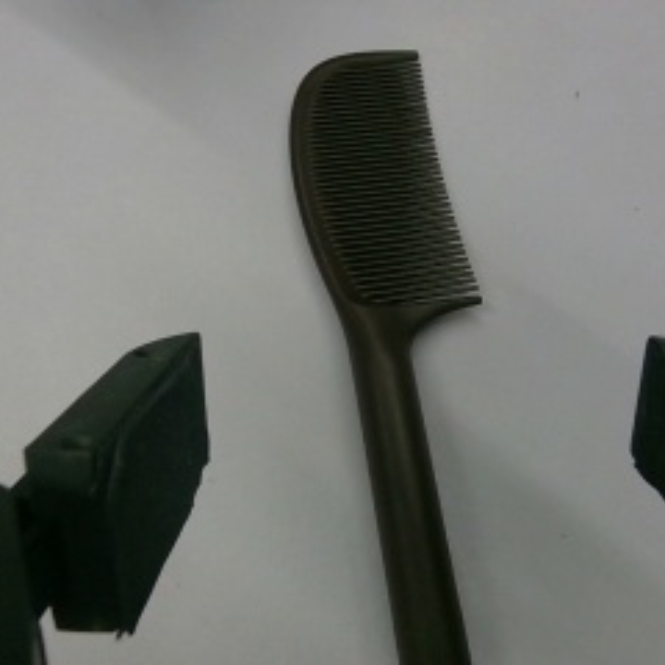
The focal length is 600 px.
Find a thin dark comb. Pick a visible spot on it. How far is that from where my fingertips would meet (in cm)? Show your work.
Where the fingertips would meet: at (414, 367), depth ~ 11.2 cm
Thin dark comb: at (383, 214), depth ~ 20.2 cm
Forward = object depth - fingertip depth = 20.2 - 11.2 = 9.0 cm
Right of the fingertips ~ -0.3 cm
Down from the fingertips ~ -4.6 cm
Total distance = sqrt(forward**2 + right**2 + down**2) = sqrt(9.0**2 + (-0.3)**2 + (-4.6)**2) = 10.1 cm
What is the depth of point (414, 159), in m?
0.211
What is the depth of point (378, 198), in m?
0.204
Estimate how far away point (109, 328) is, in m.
0.198
